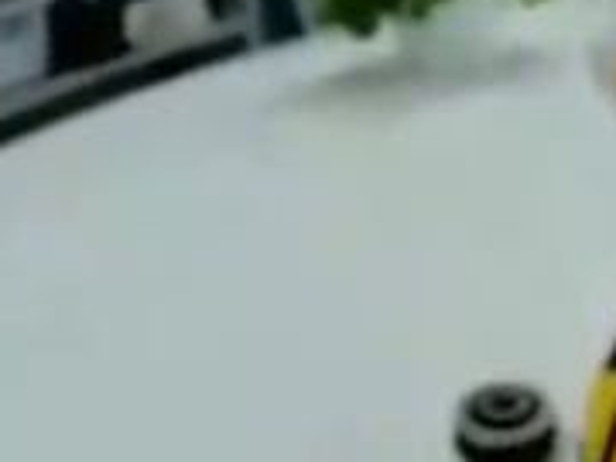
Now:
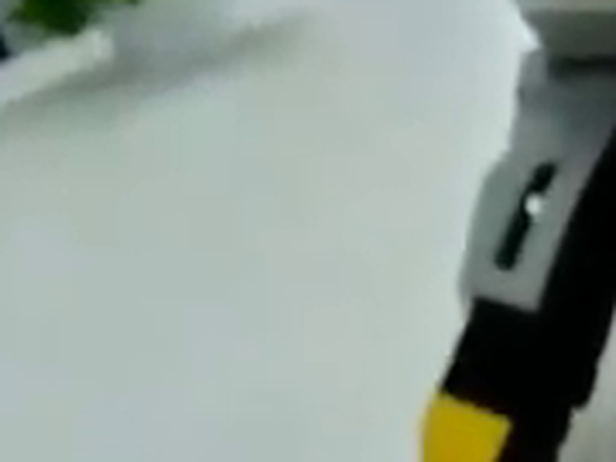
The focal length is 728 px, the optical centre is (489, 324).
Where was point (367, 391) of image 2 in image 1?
[507, 303]
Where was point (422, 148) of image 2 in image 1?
[603, 173]
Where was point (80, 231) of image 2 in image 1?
[360, 190]
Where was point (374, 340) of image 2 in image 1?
[521, 279]
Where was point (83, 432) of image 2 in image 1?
[345, 298]
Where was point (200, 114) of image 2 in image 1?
[458, 121]
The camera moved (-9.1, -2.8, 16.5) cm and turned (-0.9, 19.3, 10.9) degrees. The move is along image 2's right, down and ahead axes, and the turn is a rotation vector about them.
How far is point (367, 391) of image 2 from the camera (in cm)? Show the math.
Same point in image 1: (507, 303)
Lens distortion: small
With the camera's turn undone = (507, 303) rotated by (0.9, -19.3, -10.9) degrees = (250, 311)
Shift in x = 250 − 367 = -117 px
Pixels from centre = 250 − 489 = -239 px
Depth = (focal length × move right − pixels from centre × move ahead) / shift = (728 × (-9.1) − (-239) × 16.5) / (-117) = (-6624.8 − (-3943.5)) / (-117) = -2681.3 / (-117) = 22.9 cm
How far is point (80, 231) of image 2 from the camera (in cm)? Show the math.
Same point in image 1: (360, 190)
Lens distortion: too large to triangulate
Depth by eye ≈ 35.1 cm
